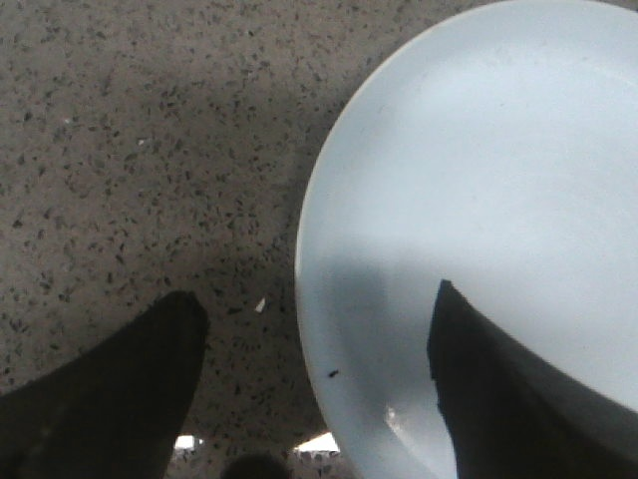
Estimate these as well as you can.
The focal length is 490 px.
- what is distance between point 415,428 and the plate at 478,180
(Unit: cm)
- About 8.9 cm, straight-line.
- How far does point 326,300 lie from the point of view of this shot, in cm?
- Maybe 15.7 cm.
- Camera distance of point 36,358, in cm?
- Depth: 15.2 cm.
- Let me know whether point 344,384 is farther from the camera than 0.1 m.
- yep
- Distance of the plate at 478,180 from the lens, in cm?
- It's 18.0 cm away.
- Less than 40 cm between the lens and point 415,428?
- yep
